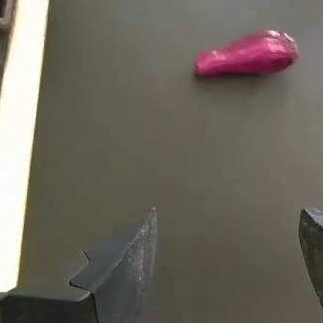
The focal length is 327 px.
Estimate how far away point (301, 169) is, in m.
0.201
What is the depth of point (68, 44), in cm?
21.3
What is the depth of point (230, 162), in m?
0.200
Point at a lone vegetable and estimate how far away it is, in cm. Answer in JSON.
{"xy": [248, 53], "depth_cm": 19.0}
